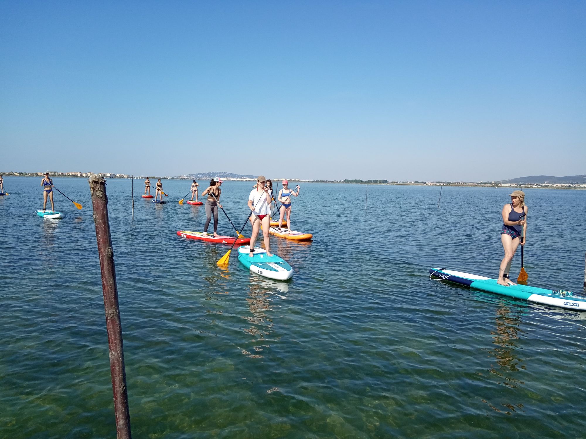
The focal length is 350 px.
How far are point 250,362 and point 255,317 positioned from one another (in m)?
2.04

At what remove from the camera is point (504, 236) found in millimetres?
10477

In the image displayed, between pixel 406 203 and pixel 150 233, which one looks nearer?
pixel 150 233

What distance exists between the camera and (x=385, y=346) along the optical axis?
7.28 metres

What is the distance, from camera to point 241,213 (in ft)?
117

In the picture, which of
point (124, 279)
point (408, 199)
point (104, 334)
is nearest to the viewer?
point (104, 334)

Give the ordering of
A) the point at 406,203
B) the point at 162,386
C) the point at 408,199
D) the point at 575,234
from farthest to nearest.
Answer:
1. the point at 408,199
2. the point at 406,203
3. the point at 575,234
4. the point at 162,386

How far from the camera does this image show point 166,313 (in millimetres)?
8555

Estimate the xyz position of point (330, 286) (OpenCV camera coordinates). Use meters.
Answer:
(1.19, 2.16, 11.19)

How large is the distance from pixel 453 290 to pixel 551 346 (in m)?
3.79

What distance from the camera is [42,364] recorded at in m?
6.20

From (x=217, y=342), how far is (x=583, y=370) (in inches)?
280

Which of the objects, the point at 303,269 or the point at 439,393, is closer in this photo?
the point at 439,393

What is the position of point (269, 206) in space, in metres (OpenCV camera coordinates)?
(-0.84, -0.46, 12.51)

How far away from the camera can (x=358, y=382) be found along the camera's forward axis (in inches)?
236

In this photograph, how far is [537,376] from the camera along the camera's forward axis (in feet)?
20.9

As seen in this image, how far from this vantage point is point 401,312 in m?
9.18

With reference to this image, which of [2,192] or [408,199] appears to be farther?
[408,199]

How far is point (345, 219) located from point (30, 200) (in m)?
37.3

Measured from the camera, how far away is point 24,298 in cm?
916

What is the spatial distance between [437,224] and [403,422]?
86.8 ft

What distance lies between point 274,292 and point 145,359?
4.56 metres

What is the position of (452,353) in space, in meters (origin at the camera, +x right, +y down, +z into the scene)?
(3.27, 2.74, 7.11)
